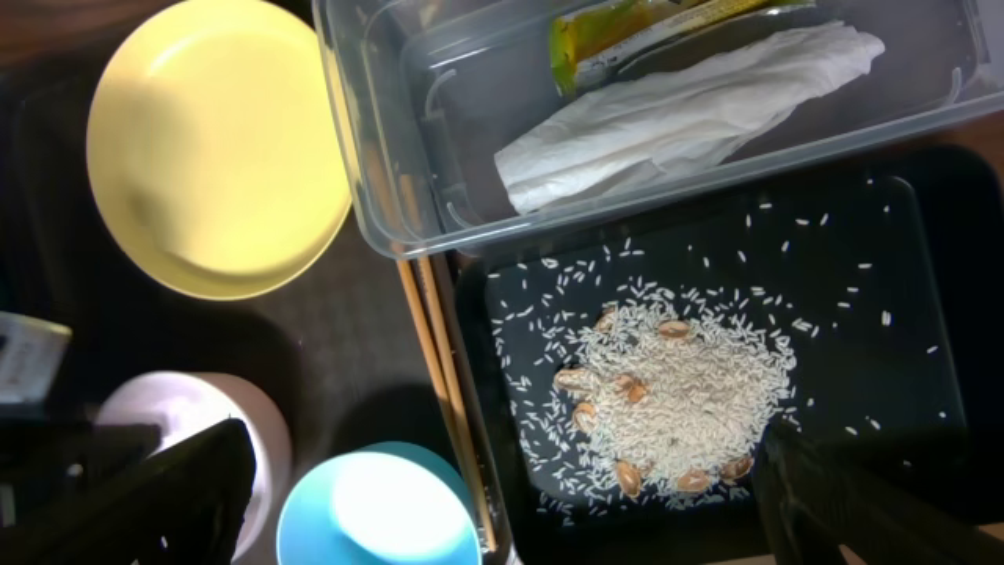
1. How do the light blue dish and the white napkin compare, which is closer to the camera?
The white napkin.
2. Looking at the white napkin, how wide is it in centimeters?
About 5cm.
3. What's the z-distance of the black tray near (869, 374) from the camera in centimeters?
About 28cm.
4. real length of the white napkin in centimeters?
About 19cm.
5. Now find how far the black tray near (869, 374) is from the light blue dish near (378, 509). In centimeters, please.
About 31cm.
